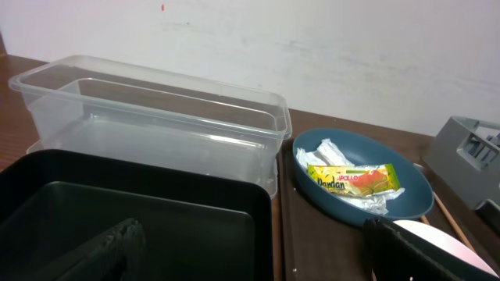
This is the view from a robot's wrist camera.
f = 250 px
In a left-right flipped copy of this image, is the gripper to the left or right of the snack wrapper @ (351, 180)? right
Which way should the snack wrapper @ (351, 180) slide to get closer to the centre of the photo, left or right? left
